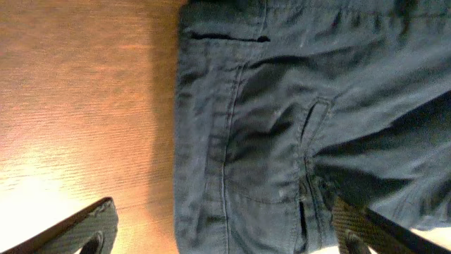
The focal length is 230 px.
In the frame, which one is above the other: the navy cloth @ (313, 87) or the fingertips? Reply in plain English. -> The navy cloth @ (313, 87) appears above the fingertips in the frame.
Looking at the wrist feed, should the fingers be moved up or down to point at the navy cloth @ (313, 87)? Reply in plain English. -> Shift up.
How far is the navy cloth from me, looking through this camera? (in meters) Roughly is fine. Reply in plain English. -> Around 0.17 meters.
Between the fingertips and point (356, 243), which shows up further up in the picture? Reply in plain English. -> The fingertips are further up in the picture.
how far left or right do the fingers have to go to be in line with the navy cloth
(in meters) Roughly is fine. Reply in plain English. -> 0.07 meters to the right, more or less.
